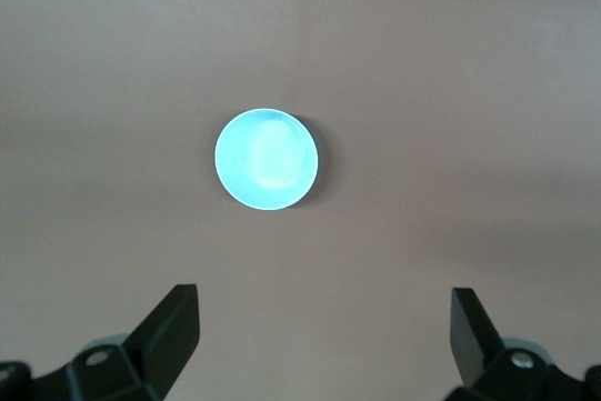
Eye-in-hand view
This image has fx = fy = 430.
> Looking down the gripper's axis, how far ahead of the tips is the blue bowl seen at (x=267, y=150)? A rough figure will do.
The forward distance from the fingertips along the tool axis to the blue bowl is 0.37 m.
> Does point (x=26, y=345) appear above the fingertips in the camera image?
No.
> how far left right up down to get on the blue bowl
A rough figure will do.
Aligning the claw with the blue bowl in the gripper's frame takes 0.10 m left and 0.00 m up.
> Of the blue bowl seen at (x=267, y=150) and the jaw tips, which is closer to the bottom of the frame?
The jaw tips are nearer the bottom of the frame than the blue bowl seen at (x=267, y=150).
